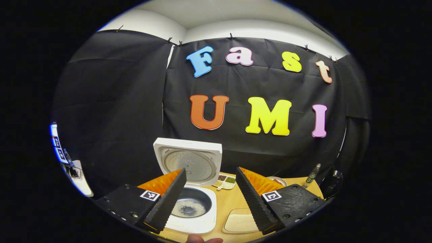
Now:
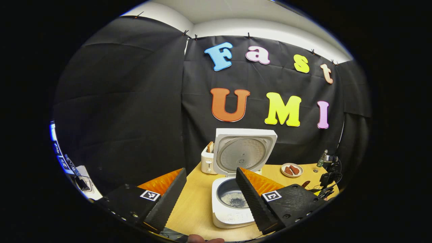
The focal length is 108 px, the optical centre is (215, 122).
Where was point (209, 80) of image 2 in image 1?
[189, 87]
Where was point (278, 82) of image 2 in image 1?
[263, 84]
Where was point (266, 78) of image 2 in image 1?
[248, 81]
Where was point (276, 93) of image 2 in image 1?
[260, 98]
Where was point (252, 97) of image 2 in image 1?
[232, 103]
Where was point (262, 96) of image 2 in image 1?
[243, 101]
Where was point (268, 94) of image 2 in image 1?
[250, 99]
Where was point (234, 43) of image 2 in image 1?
[215, 46]
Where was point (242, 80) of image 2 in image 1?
[221, 85]
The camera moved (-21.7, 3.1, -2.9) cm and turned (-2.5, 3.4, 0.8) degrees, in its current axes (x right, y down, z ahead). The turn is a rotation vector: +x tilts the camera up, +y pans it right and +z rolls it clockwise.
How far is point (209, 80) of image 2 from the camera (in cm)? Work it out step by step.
In image 1: (189, 87)
Lens distortion: too large to triangulate
Estimated depth ≈ 82.0 cm
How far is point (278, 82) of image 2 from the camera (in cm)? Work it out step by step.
In image 1: (263, 84)
Lens distortion: too large to triangulate
Estimated depth ≈ 71.0 cm
